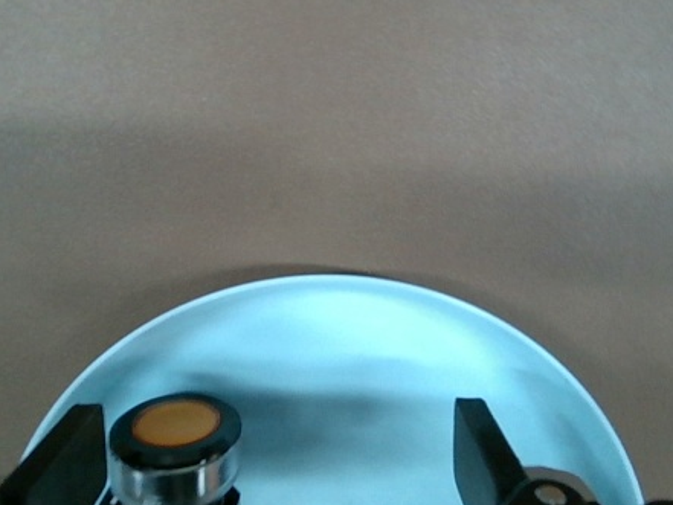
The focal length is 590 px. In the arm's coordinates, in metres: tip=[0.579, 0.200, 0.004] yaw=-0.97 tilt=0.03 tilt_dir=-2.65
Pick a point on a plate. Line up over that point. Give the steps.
Plate: pixel (344, 369)
Spot straight below the gripper: (286, 394)
Offset right in the picture ≈ 0.017 m
Offset up in the picture ≈ 0.008 m
Picture right, in the arm's axes = (cos(yaw), sin(yaw)) = (cos(-0.97), sin(-0.97)) = (0.565, -0.825)
Picture up, in the arm's axes = (-sin(yaw), cos(yaw)) = (0.825, 0.565)
Move = offset right × picture right + offset up × picture up = 0.017 × (0.565, -0.825) + 0.008 × (0.825, 0.565) = (0.016, -0.010) m
Target = tip + move = (0.579, 0.200) + (0.016, -0.010) = (0.595, 0.190) m
Distance to move = √(0.016² + (-0.010)²) = 0.019 m
Lined up before moving (within 0.02 m)? 0.019 < 0.02, so yes
